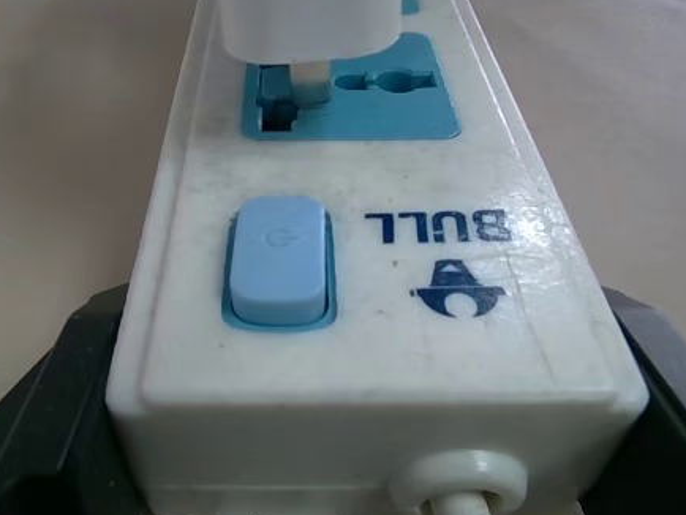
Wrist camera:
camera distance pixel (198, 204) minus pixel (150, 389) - 0.02 meters
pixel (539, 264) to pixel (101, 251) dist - 0.08 meters
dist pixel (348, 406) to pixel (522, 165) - 0.05 meters
